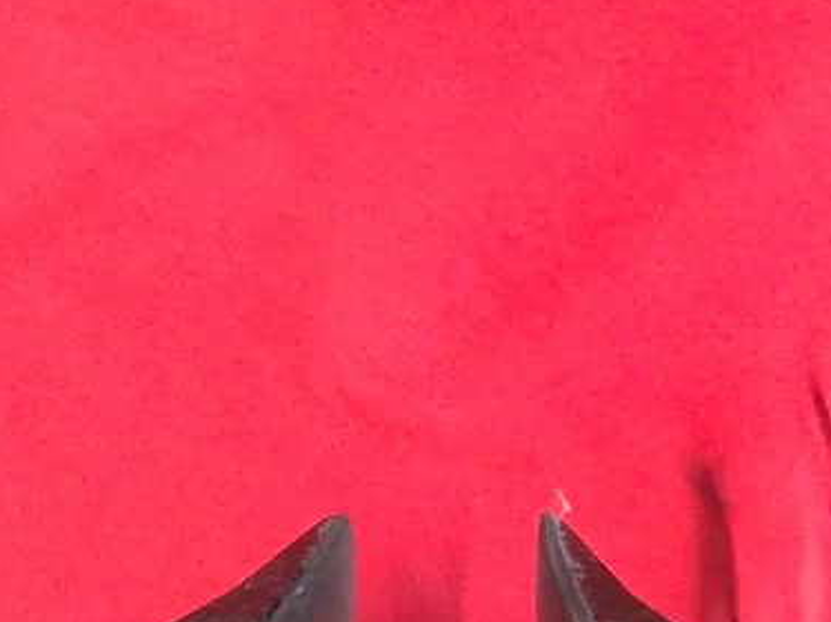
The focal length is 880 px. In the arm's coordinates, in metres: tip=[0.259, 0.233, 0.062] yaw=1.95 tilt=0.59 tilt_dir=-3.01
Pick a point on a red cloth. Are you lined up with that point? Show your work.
Red cloth: pixel (185, 234)
Going straight down, the gripper lands at: (416, 448)
Error right in the image ≈ -0.045 m
Error up in the image ≈ 0.048 m
Image right, in the arm's axes = (cos(yaw), sin(yaw)) = (cos(1.95), sin(1.95)) = (-0.370, 0.929)
Image up, in the arm's axes = (-sin(yaw), cos(yaw)) = (-0.929, -0.370)
Move = error right × image right + error up × image up = -0.045 × (-0.370, 0.929) + 0.048 × (-0.929, -0.370) = (-0.028, -0.060) m
Target = tip + move = (0.259, 0.233) + (-0.028, -0.060) = (0.231, 0.173) m
Length of the move = √((-0.028)² + (-0.060)²) = 0.066 m
Lined up (within 0.02 m)? 0.066 ≥ 0.02, so no
